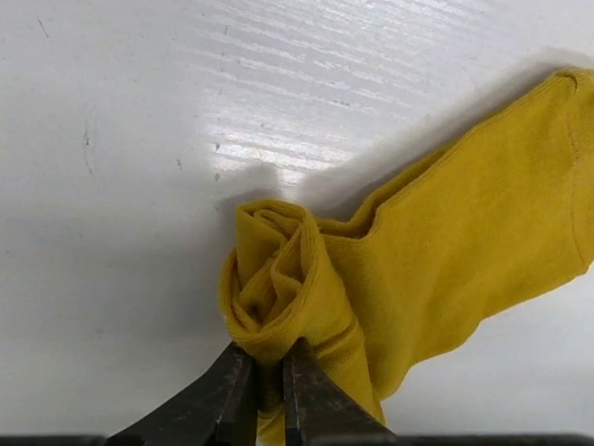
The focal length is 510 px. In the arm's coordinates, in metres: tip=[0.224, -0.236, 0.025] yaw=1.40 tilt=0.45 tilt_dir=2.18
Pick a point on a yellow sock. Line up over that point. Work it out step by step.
Yellow sock: pixel (506, 212)
Spot straight below the gripper: (254, 309)
Error right in the image ≈ 0.084 m
Error up in the image ≈ 0.025 m
Image right, in the arm's axes = (cos(yaw), sin(yaw)) = (cos(1.40), sin(1.40)) = (0.170, 0.985)
Image up, in the arm's axes = (-sin(yaw), cos(yaw)) = (-0.985, 0.170)
Move = error right · image right + error up · image up = 0.084 · (0.170, 0.985) + 0.025 · (-0.985, 0.170) = (-0.010, 0.087) m
Goal = tip + move = (0.224, -0.236) + (-0.010, 0.087) = (0.214, -0.149) m
Length of the move = √((-0.010)² + 0.087²) = 0.088 m
Already lined up (within 0.02 m)? 0.088 ≥ 0.02, so no
